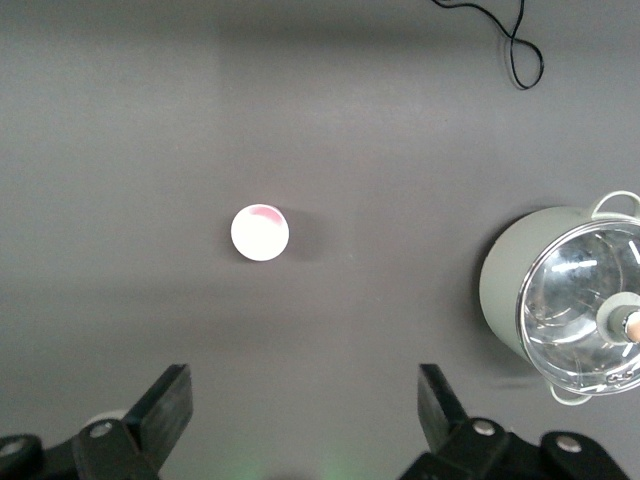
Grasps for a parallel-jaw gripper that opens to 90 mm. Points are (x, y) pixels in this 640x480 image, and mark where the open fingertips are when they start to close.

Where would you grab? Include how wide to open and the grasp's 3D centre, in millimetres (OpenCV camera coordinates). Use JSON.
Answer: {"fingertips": [[236, 211], [288, 247]], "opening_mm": 90, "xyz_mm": [-86, -17, 557]}

